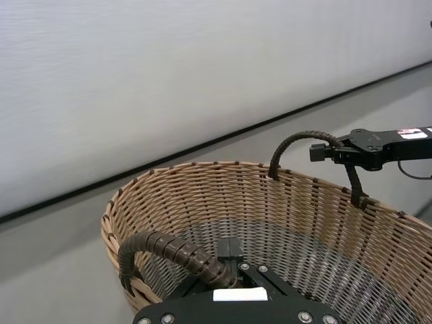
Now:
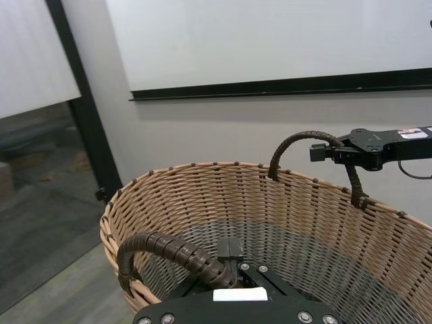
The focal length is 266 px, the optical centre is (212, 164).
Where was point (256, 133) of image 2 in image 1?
hidden
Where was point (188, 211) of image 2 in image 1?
[188, 210]
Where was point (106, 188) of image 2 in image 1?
hidden
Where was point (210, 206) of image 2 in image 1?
[210, 206]
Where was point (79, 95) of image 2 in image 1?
hidden
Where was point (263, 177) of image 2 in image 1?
[263, 176]
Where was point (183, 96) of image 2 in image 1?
hidden
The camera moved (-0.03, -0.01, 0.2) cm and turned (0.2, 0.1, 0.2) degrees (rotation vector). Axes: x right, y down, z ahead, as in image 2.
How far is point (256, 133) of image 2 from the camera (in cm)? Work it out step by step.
Match in image 1: hidden, so can't triangulate
Depth by eye: about 116.4 cm
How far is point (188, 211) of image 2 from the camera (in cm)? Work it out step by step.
Match in image 1: (188, 210)
Lens distortion: small
Without the rotation = (188, 210) rotated by (-0.2, -0.1, -0.2) degrees = (188, 211)
Parallax in x = 188 - 188 = 0 px, too small to triangulate
Depth by eye: about 48.2 cm
